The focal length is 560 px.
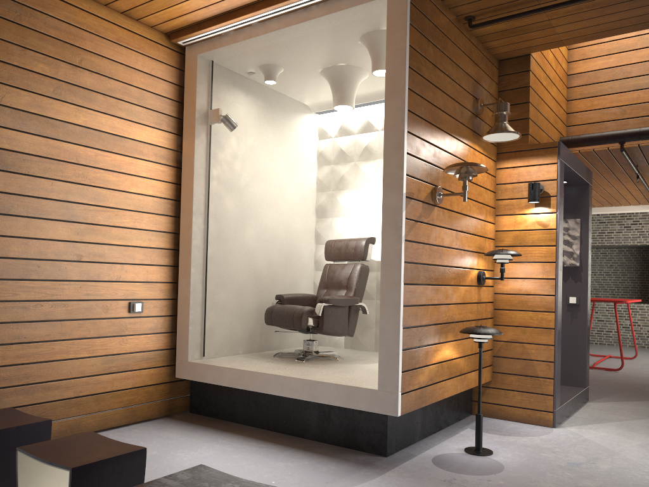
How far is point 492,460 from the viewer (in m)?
3.63

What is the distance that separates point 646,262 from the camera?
11.8 m

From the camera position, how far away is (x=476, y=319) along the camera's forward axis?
176 inches

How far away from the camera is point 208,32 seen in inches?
168

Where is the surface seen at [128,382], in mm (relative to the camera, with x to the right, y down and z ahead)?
(-1472, 833, 4212)

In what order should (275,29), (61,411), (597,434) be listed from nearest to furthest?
(61,411)
(275,29)
(597,434)

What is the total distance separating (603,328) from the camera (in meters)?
11.4

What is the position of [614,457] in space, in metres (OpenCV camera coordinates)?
(1.94, 1.24, 3.76)

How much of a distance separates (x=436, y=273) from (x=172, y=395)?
235 centimetres

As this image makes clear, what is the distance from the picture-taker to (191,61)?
4.54m

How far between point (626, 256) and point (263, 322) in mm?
9826

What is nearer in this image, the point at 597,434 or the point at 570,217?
the point at 597,434

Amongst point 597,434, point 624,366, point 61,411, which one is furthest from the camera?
point 624,366

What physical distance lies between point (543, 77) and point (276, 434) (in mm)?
3849

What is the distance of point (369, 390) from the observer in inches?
138

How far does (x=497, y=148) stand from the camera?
4.83 metres

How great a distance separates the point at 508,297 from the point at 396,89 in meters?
2.16

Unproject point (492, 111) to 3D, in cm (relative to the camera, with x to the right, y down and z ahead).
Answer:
(142, -135, 474)

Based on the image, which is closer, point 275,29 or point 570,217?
point 275,29

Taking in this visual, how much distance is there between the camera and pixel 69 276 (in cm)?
382

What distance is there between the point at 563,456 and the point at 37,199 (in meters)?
3.85

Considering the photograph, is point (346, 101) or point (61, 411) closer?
point (61, 411)

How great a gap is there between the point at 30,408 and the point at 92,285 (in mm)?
895
